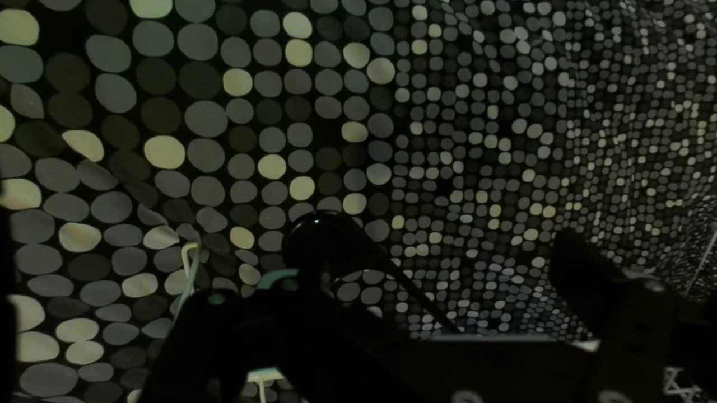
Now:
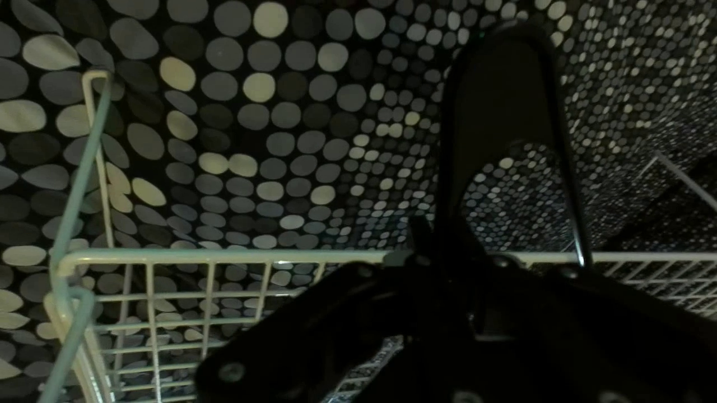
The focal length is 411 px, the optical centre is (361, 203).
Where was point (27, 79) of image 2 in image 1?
[146, 258]
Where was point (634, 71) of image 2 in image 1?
[641, 160]
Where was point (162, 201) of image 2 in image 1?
hidden
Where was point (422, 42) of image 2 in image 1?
[424, 179]
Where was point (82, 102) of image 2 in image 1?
[181, 267]
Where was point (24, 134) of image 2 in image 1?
[143, 297]
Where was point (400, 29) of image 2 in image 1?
[403, 173]
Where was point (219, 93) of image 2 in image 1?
[272, 246]
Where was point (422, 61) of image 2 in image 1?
[429, 192]
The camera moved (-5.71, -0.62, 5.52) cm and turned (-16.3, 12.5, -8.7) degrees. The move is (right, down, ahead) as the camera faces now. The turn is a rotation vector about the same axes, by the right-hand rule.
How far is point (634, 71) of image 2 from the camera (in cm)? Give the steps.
Match in image 1: (641, 160)
Lens distortion: small
Without the rotation = (641, 160) rotated by (16.3, -12.5, 8.7) degrees = (547, 83)
Parallax in x = 547 - 634 = -87 px
Pixels from centre = 547 - 361 = 186 px
Depth = (focal length × move right - pixels from centre × move ahead) / parallax = (411 × (-5.71) - 186 × 5.52) / (-87) = (-2346.81 - 1026.72) / (-87) = -3373.53 / (-87) = 38.8 cm
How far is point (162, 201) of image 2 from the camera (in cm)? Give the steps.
Match in image 1: hidden, so can't triangulate
Estimated depth ≈ 34.8 cm
